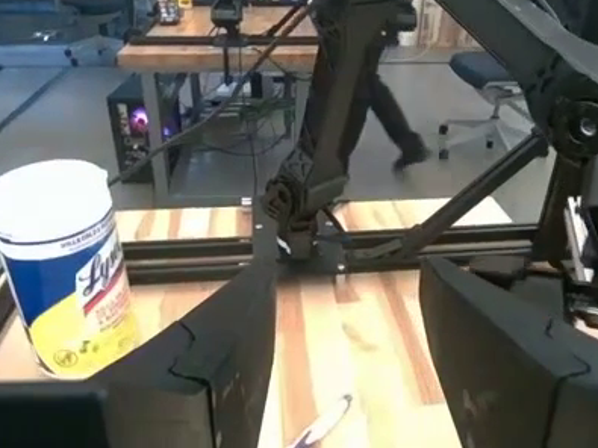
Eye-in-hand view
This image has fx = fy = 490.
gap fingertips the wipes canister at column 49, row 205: 39.9 centimeters.
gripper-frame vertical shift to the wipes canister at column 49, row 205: Down by 11.0 centimeters.
